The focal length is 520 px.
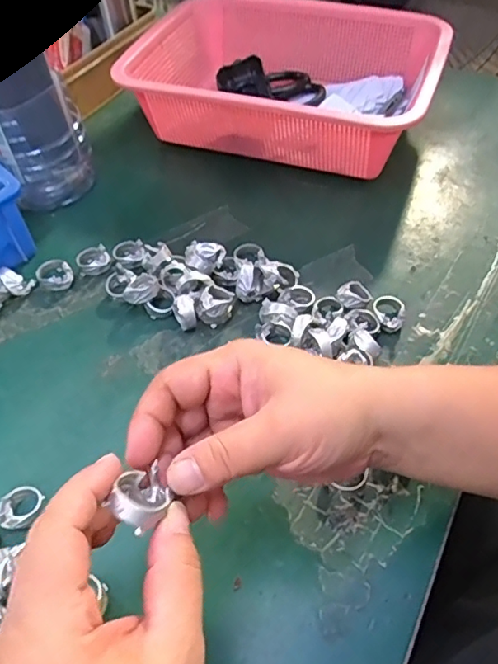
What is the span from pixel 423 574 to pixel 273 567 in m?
0.08

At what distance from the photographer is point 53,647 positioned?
168 mm

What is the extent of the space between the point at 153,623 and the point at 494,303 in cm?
34.0

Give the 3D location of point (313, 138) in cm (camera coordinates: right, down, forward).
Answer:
(5.8, -17.4, 47.1)

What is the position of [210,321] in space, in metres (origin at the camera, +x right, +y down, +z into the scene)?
(-0.030, -0.008, 0.406)

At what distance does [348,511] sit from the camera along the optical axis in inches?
12.38

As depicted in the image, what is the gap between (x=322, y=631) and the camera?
27.7 centimetres

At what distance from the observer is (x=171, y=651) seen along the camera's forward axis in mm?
187

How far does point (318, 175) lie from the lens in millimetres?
520

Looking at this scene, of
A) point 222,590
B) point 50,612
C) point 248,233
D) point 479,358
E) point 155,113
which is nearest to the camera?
point 50,612

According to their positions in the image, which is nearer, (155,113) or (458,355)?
(458,355)

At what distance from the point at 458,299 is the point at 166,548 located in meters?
0.31

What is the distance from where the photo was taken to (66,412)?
36.8cm

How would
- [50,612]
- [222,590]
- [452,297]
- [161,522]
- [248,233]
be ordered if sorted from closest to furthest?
[50,612], [161,522], [222,590], [452,297], [248,233]

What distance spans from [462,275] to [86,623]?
0.37 metres

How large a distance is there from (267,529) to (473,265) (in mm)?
277

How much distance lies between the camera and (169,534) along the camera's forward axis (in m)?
0.21

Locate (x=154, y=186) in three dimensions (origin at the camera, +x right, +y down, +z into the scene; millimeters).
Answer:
(-95, -147, 530)

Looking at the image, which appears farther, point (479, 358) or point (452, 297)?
point (452, 297)

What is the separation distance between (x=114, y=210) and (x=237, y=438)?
13.75 inches

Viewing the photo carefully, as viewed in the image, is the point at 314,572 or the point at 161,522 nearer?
the point at 161,522

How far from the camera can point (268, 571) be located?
11.67 inches

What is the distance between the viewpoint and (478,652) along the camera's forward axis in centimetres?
22.5
